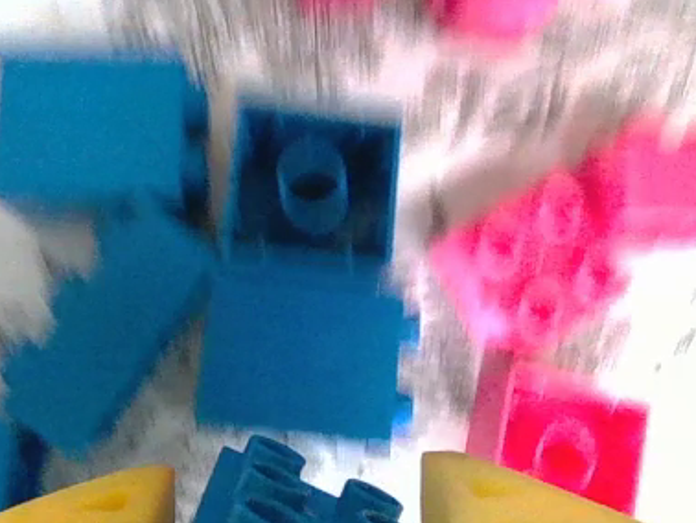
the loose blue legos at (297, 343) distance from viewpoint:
140 millimetres
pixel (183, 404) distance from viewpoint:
165 millimetres
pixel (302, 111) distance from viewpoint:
136 millimetres
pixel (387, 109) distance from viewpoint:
182 millimetres
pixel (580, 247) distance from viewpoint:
163 millimetres
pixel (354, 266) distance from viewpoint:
134 millimetres
